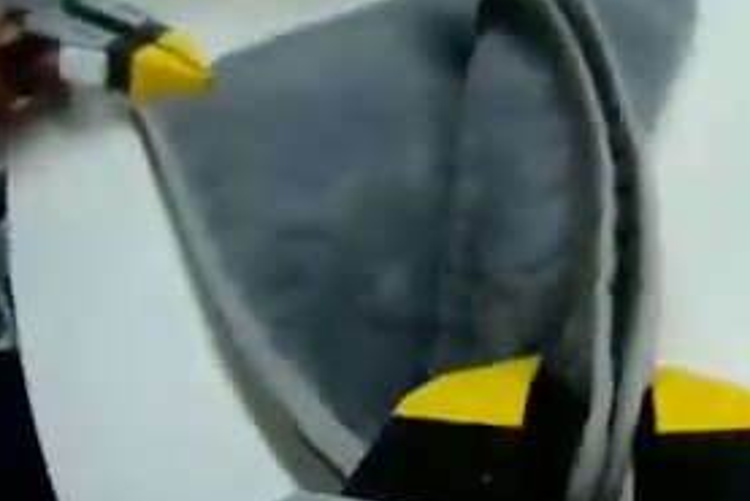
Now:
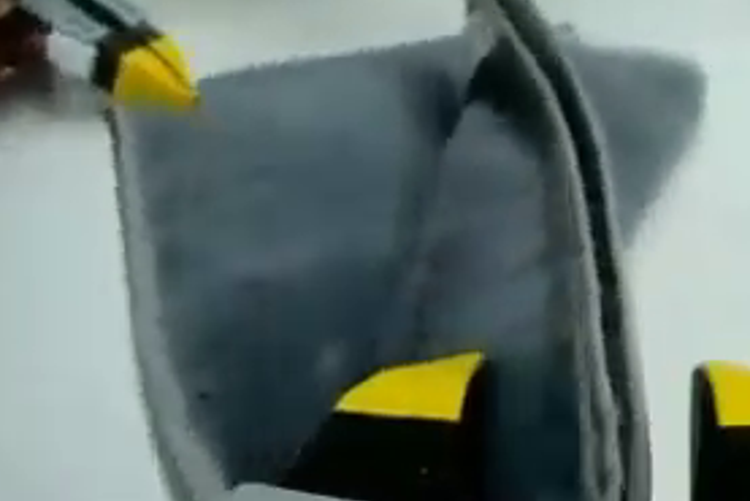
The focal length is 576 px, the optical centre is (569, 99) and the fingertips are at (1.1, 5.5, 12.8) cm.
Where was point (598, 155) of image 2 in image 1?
[607, 61]
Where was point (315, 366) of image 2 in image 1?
[380, 292]
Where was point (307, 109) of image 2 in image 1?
[319, 70]
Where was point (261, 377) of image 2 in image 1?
[328, 307]
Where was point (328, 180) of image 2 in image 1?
[357, 127]
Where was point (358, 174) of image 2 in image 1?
[381, 116]
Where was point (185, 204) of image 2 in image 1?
[225, 174]
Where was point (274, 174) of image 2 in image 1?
[300, 131]
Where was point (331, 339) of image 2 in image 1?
[391, 266]
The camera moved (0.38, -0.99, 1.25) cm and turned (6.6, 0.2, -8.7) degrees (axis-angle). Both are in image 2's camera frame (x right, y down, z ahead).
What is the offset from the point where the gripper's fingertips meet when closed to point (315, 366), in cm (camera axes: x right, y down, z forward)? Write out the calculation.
Match in image 1: (380, 292)
Lens distortion: too large to triangulate
Estimated depth ≈ 14.8 cm
Right of the camera ≈ -7.7 cm
Down from the camera ≈ 8.1 cm
Offset = (right, down, depth) - fingertips = (-7.7, 8.1, 14.8) - (1.1, 5.5, 12.8) = (-8.8, 2.6, 2.0) cm
If I closed now, would that point be between the fingertips? no
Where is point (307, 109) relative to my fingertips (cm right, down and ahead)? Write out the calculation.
Match in image 1: (319, 70)
Lens distortion: too large to triangulate
Estimated depth ≈ 30.6 cm
Right of the camera ≈ -15.0 cm
Down from the camera ≈ 0.6 cm
Offset = (right, down, depth) - fingertips = (-15.0, 0.6, 30.6) - (1.1, 5.5, 12.8) = (-16.1, -4.9, 17.8) cm
If I closed now, would that point be between the fingertips? no
